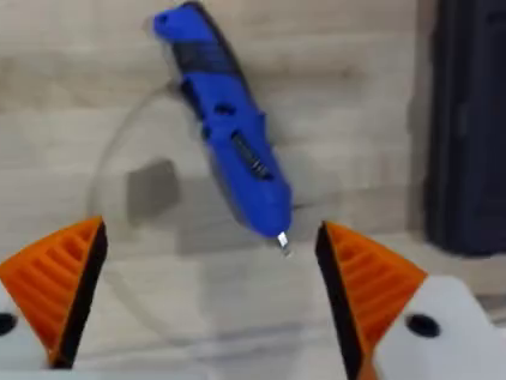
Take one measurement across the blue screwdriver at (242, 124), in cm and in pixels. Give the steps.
Physical size: about 5.2 cm
Edges: (207, 141), (263, 115)
Size in the image = sqrt((263 - 207)^2 + (141 - 115)^2) = 62 px
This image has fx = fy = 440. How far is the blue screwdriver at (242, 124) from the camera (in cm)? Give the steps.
Depth = focal length * physical size / size in the image = 440 * 5.2 / 62 = 36.9 cm
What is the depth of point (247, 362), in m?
0.428
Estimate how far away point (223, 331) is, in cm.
42.2
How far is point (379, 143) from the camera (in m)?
0.412
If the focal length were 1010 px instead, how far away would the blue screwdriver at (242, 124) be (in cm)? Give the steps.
Depth = focal length * physical size / size in the image = 1010 * 5.2 / 62 = 84.7 cm
